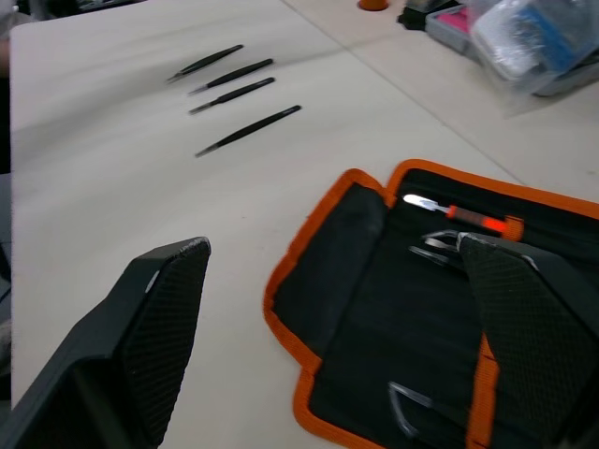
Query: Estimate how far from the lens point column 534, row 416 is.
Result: 0.070 m
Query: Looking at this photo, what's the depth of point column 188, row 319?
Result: 0.084 m
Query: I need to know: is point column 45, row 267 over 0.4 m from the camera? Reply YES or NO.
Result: NO
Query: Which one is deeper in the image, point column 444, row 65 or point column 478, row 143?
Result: Point column 444, row 65
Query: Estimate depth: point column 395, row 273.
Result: 0.248 m
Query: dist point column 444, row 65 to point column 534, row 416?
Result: 0.453 m
